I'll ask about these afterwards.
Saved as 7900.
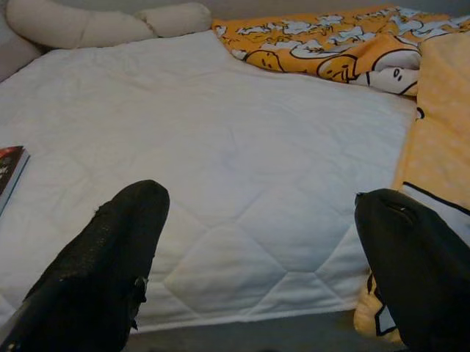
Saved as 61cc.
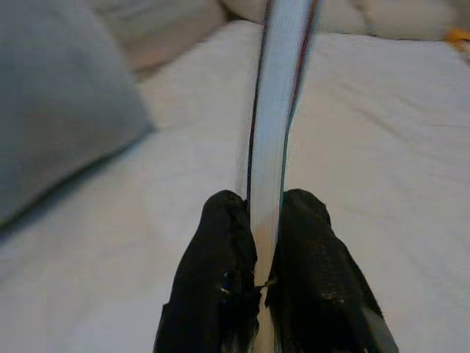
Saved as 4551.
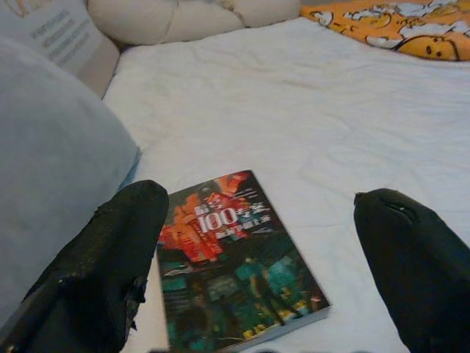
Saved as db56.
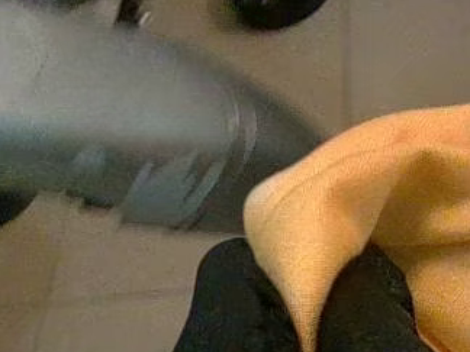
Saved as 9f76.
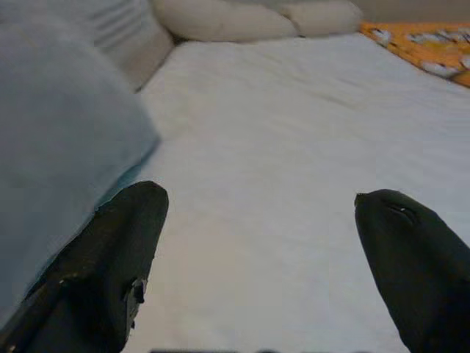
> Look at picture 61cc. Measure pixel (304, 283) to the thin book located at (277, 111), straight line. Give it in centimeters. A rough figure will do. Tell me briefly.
Approximately 4 cm.
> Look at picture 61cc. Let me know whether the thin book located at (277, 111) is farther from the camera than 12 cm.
no
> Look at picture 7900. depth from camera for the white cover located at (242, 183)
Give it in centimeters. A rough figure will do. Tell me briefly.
Depth: 44 cm.
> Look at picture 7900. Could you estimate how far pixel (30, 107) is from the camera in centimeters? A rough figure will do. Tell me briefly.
Roughly 73 cm from the viewpoint.
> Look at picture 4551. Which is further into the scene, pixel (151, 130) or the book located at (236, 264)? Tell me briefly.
That would be pixel (151, 130).
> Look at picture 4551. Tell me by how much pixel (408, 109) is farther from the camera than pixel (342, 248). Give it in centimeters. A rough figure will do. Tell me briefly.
It's 21 cm farther away.
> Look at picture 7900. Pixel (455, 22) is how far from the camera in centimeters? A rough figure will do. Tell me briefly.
Its depth is about 103 cm.
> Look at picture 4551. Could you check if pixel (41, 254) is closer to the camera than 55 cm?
yes
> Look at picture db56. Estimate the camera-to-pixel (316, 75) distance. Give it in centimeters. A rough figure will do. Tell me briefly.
The camera is 99 cm from pixel (316, 75).
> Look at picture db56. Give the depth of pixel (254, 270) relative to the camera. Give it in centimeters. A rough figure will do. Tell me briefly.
Maybe 7 cm.
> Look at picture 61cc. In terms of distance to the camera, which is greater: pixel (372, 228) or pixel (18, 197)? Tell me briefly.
pixel (372, 228)
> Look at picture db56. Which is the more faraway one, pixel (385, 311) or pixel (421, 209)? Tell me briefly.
That's pixel (421, 209).
